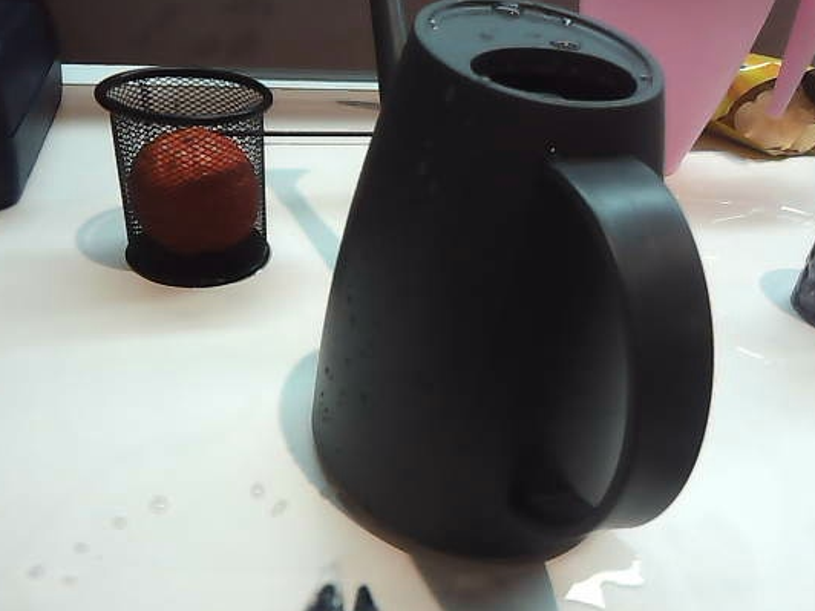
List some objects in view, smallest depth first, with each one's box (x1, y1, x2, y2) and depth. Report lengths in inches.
black mesh cup: [95, 69, 273, 286]; 13.8 in
red ball: [129, 127, 260, 254]; 14.1 in

